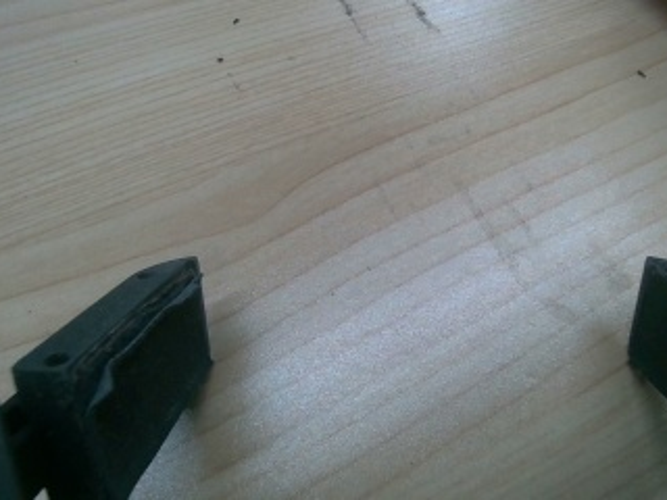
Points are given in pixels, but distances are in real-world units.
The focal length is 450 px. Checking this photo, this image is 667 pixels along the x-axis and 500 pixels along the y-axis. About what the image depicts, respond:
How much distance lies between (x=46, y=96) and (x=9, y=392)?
0.282 ft

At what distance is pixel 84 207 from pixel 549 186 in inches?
4.73

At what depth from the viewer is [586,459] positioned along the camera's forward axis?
0.279ft

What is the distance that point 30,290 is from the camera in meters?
0.113

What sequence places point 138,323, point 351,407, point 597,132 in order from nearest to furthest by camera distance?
point 138,323
point 351,407
point 597,132

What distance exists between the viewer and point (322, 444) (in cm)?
9.1

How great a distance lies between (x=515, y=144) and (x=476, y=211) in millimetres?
25

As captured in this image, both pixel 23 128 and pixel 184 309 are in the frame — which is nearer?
pixel 184 309

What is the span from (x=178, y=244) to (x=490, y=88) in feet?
0.316

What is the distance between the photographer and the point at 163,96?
0.447 ft

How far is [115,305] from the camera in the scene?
0.071 m

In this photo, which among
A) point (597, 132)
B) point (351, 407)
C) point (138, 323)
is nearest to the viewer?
point (138, 323)

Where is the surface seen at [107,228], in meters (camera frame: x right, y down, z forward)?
(-0.057, -0.005, 0.118)

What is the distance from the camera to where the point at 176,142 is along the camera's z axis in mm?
128

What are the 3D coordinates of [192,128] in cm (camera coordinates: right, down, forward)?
(-3.9, -3.4, 13.0)

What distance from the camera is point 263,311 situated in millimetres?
105

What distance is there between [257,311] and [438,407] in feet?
0.148

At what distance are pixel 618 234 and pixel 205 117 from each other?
11.4cm

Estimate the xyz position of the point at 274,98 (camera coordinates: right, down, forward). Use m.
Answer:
(-0.017, -0.044, 0.132)

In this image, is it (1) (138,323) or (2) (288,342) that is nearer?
(1) (138,323)

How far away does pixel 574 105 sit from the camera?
0.405ft

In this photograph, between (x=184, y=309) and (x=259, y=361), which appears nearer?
(x=184, y=309)

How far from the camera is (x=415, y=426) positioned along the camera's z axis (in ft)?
0.298
